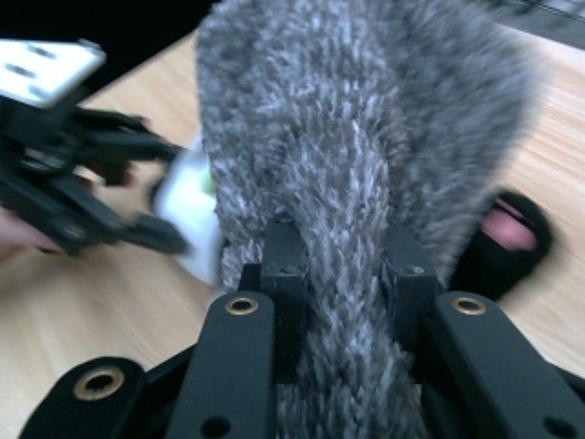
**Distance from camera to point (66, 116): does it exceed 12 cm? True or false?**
True

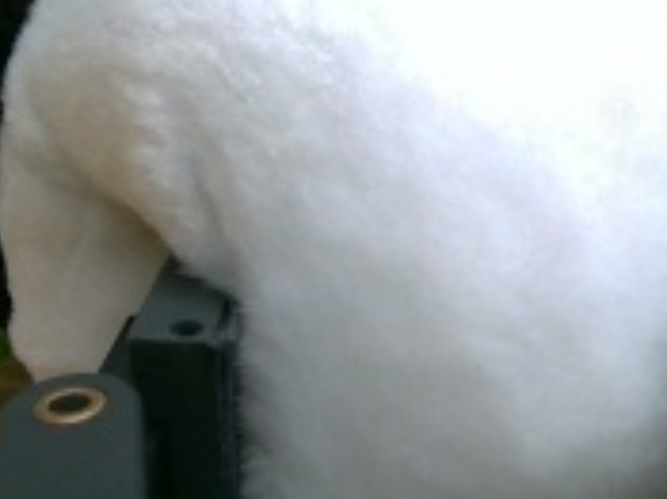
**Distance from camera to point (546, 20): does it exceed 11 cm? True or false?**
False

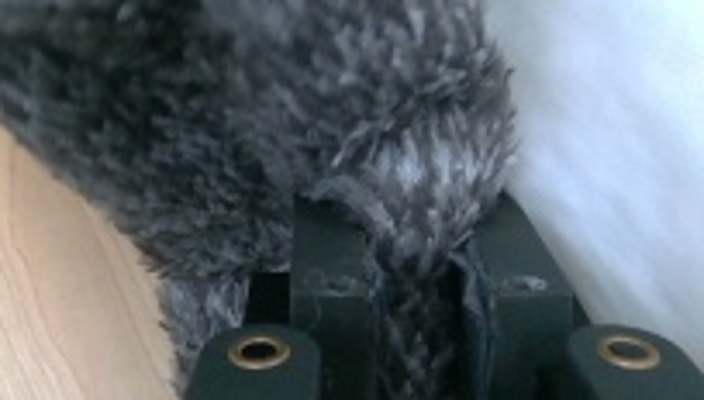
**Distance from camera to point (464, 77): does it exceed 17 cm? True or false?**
False

